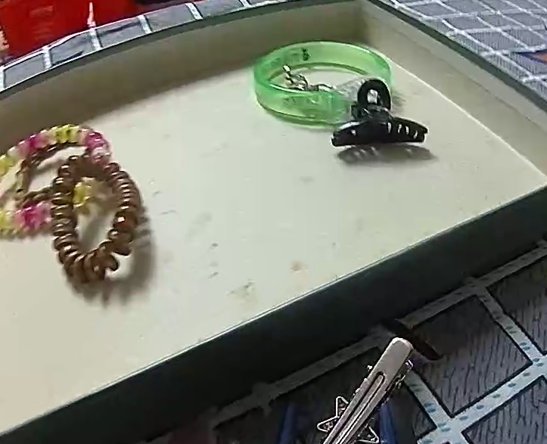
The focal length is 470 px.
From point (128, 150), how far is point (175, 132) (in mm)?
26

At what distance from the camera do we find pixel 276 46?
0.957 feet

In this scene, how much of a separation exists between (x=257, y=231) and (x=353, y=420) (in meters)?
0.085

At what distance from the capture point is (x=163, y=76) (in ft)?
0.890

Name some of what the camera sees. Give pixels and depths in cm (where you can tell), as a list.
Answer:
- grey-green tray (258,339): 12.0 cm
- green bangle (321,79)
- pink-yellow bead bracelet (32,177)
- brown spiral tie (98,222)

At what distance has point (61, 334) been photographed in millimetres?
155

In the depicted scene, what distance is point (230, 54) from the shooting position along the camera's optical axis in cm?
28.2

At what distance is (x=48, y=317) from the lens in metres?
0.160

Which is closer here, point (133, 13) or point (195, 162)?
point (195, 162)

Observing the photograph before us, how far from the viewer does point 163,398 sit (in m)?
0.117

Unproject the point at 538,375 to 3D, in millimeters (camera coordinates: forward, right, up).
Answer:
(131, 88, -50)

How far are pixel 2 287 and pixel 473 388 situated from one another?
0.612 ft

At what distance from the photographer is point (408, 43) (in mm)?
270

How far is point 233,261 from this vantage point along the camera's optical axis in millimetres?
171

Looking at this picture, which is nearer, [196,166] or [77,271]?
[77,271]

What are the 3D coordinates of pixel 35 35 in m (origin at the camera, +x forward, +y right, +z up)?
(0.598, -0.361, 0.289)

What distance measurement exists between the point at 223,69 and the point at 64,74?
0.098m

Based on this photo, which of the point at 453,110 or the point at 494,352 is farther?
the point at 453,110
